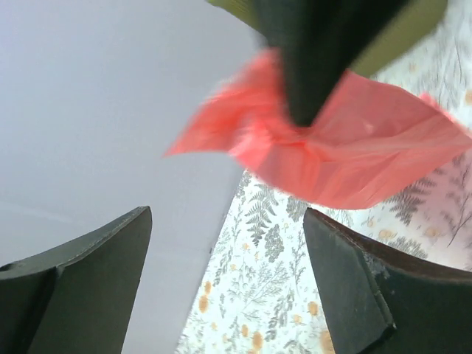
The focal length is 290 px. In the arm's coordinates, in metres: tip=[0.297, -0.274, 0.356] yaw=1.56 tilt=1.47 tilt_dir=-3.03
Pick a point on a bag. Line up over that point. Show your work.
Bag: pixel (377, 138)
Spot straight below the gripper: (449, 289)
Offset right in the picture ≈ 0.068 m, after correcting for the viewing angle (in raw pixels, the point is left of the landing spot)
Offset up in the picture ≈ 0.029 m
Picture right, in the arm's axes = (cos(yaw), sin(yaw)) = (cos(1.56), sin(1.56)) = (0.011, 1.000)
Picture up, in the arm's axes = (-sin(yaw), cos(yaw)) = (-1.000, 0.011)
Move = offset right × picture right + offset up × picture up = 0.068 × (0.011, 1.000) + 0.029 × (-1.000, 0.011) = (-0.028, 0.068) m
New position = tip + move = (0.297, -0.274) + (-0.028, 0.068) = (0.269, -0.206) m
Distance to move = √((-0.028)² + 0.068²) = 0.074 m
Lined up before moving (within 0.02 m)? 0.074 ≥ 0.02, so no
